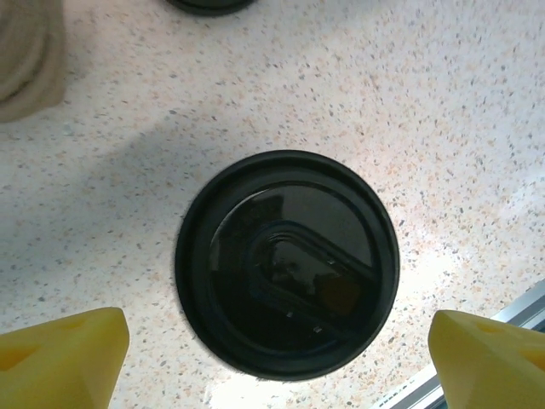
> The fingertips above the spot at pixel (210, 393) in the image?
yes
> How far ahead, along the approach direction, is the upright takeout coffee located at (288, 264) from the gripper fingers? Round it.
3 cm
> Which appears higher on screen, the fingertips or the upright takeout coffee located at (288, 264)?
the upright takeout coffee located at (288, 264)
